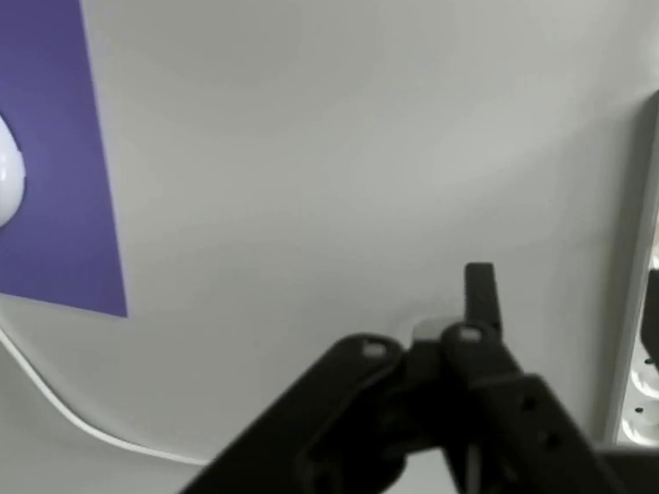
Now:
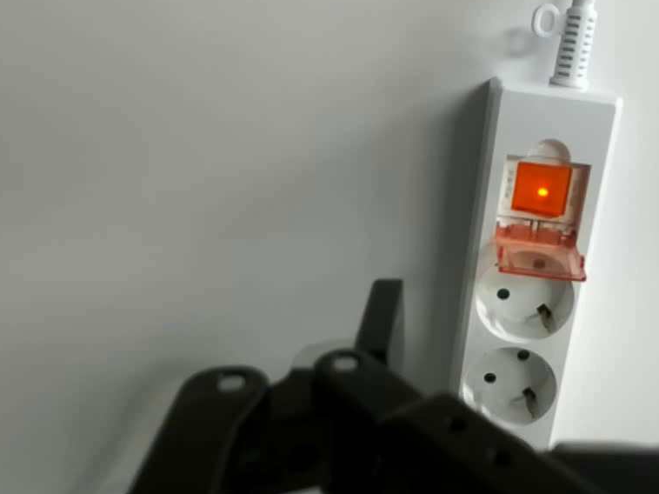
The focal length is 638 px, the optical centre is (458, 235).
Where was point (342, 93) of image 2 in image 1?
[546, 109]
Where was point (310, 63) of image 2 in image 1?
[522, 89]
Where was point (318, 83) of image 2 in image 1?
[528, 103]
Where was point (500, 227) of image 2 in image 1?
out of view
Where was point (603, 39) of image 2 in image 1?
out of view
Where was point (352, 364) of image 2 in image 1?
on the gripper
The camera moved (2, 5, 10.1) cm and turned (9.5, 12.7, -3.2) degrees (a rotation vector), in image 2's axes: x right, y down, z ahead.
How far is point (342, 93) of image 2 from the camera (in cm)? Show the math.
Match in image 1: (546, 109)
Lens distortion: small
Corrected for the turn = (546, 109) rotated by (-9.5, -12.7, 3.2) degrees = (407, 218)
Shift in y = 218 - 93 = 125 px
Pixels from centre = 218 - 235 = -17 px
Depth = (focal length * move down - pixels from centre * move ahead) / shift = (638 * 5 - (-17) * 10.1) / 125 = (3190 - (-171.7)) / 125 = 3361.7 / 125 = 26.9 cm
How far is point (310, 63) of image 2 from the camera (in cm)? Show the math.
Match in image 1: (522, 89)
Lens distortion: small
Corrected for the turn = (522, 89) rotated by (-9.5, -12.7, 3.2) degrees = (385, 197)
Shift in y = 197 - 63 = 134 px
Pixels from centre = 197 - 235 = -38 px
Depth = (focal length * move down - pixels from centre * move ahead) / shift = (638 * 5 - (-38) * 10.1) / 134 = (3190 - (-383.8)) / 134 = 3573.8 / 134 = 26.7 cm
